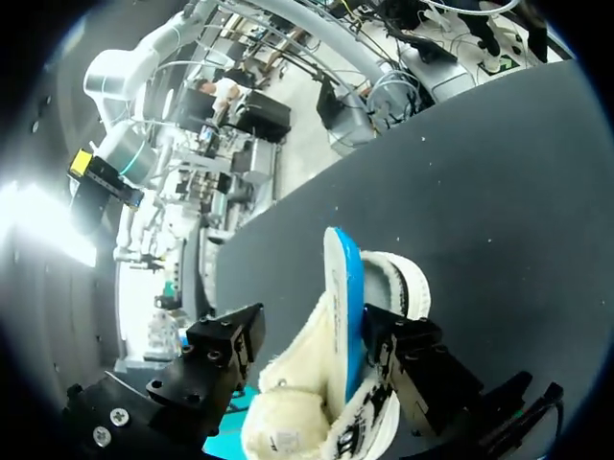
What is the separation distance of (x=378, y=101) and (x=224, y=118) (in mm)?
1738

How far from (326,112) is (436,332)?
0.983 m

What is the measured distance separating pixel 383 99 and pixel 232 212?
2.460 m

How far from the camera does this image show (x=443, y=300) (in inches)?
5.20

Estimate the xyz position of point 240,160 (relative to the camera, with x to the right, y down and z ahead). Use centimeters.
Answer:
(-69.6, -72.7, 177.9)

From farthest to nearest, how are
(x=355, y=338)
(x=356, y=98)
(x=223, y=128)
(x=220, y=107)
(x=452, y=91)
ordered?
(x=223, y=128), (x=220, y=107), (x=356, y=98), (x=452, y=91), (x=355, y=338)

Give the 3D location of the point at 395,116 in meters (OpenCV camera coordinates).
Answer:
(0.419, -0.602, 0.833)

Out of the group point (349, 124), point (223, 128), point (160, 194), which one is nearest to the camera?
point (349, 124)

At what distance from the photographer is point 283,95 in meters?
2.268

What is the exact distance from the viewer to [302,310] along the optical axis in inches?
10.21

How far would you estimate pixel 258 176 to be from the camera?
1843 millimetres

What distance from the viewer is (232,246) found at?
1.712ft

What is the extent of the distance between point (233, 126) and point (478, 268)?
224.0 centimetres

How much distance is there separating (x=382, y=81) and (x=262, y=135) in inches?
62.98

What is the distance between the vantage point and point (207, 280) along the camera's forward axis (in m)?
1.102

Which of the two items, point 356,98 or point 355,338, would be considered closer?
point 355,338

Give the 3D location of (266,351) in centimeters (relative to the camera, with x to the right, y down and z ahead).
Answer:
(-8.4, 20.9, 31.8)

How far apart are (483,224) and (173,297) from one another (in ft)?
16.449

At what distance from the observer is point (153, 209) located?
1.602m

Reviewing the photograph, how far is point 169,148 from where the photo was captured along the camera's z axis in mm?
1336

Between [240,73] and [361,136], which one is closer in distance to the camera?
[361,136]

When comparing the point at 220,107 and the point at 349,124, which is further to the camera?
the point at 220,107

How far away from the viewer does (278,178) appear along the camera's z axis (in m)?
1.914
